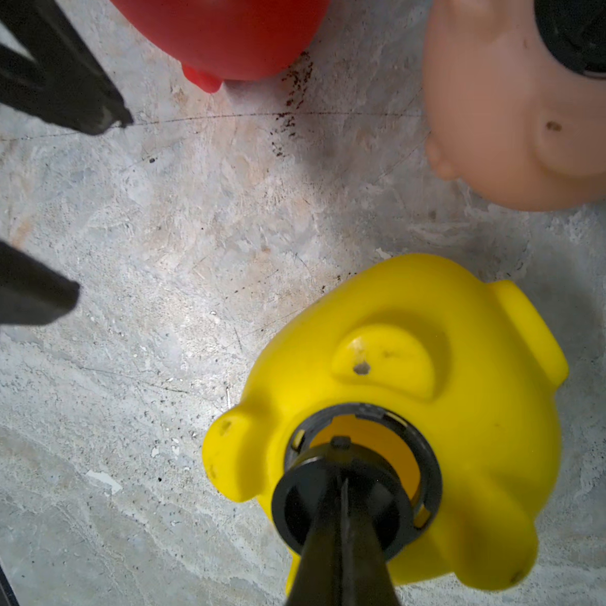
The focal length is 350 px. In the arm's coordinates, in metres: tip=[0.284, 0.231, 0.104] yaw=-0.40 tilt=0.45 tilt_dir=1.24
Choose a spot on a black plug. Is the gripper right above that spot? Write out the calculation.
Black plug: pixel (297, 513)
Spot straight below the gripper: (342, 399)
Error right in the image ≈ -0.010 m
Error up in the image ≈ -0.002 m
Image right, in the arm's axes = (cos(yaw), sin(yaw)) = (cos(-0.40), sin(-0.40)) = (0.921, -0.389)
Image up, in the arm's axes = (-sin(yaw), cos(yaw)) = (0.389, 0.921)
Move = error right * image right + error up * image up = -0.010 * (0.921, -0.389) + (-0.002) * (0.389, 0.921) = (-0.010, 0.002) m
Target = tip + move = (0.284, 0.231) + (-0.010, 0.002) = (0.274, 0.233) m
Distance to move = sqrt((-0.010)^2 + 0.002^2) = 0.010 m
Lined up (within 0.02 m)? 0.010 < 0.02, so yes
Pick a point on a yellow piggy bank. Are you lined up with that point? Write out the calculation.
Yellow piggy bank: pixel (484, 429)
Spot straight below the gripper: (342, 399)
Error right in the image ≈ 0.042 m
Error up in the image ≈ 0.019 m, ignoring height (the point only appears below the landing spot because of the viewpoint)
Image right, in the arm's axes = (cos(yaw), sin(yaw)) = (cos(-0.40), sin(-0.40)) = (0.921, -0.389)
Image up, in the arm's axes = (-sin(yaw), cos(yaw)) = (0.389, 0.921)
Move = error right * image right + error up * image up = 0.042 * (0.921, -0.389) + 0.019 * (0.389, 0.921) = (0.046, 0.001) m
Target = tip + move = (0.284, 0.231) + (0.046, 0.001) = (0.330, 0.232) m
Distance to move = sqrt(0.046^2 + 0.001^2) = 0.046 m
Lined up (within 0.02 m)? 0.046 >= 0.02, so no
